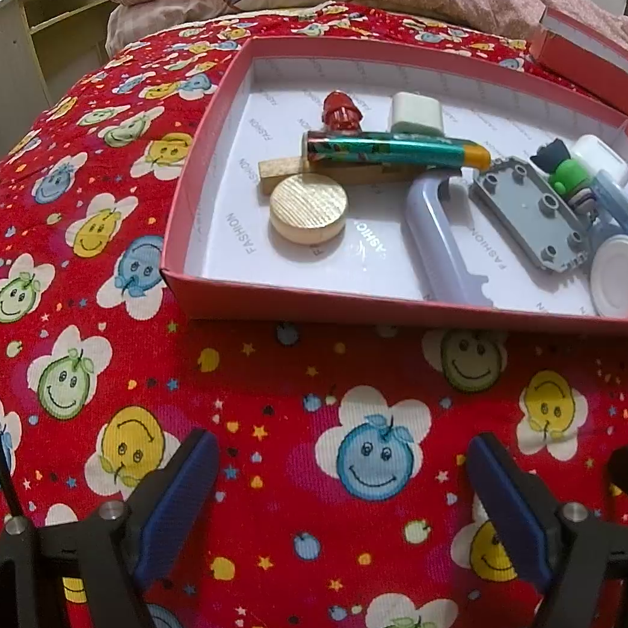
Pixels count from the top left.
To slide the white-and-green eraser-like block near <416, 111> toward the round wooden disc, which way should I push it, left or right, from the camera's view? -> Left
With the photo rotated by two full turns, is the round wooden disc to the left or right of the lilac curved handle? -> Left
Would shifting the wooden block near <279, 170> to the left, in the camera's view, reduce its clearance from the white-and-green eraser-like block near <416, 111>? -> No
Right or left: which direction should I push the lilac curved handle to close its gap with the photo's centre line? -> Left
